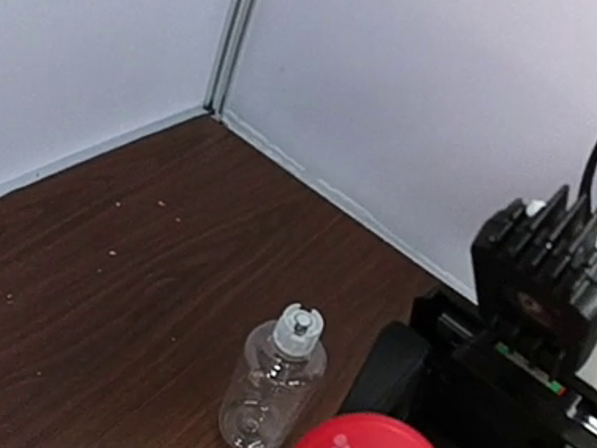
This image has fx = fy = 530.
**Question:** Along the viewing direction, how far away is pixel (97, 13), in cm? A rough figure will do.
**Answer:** It's about 61 centimetres away.

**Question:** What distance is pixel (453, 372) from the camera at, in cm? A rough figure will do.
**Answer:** Close to 17 centimetres.

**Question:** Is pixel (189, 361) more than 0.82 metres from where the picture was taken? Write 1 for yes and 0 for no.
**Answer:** 0

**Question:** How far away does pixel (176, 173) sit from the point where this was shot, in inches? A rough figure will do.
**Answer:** I'd estimate 30 inches.

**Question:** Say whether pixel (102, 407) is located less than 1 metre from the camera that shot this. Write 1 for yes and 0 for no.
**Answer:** 1

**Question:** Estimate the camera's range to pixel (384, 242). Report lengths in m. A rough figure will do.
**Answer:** Roughly 0.78 metres from the viewpoint.

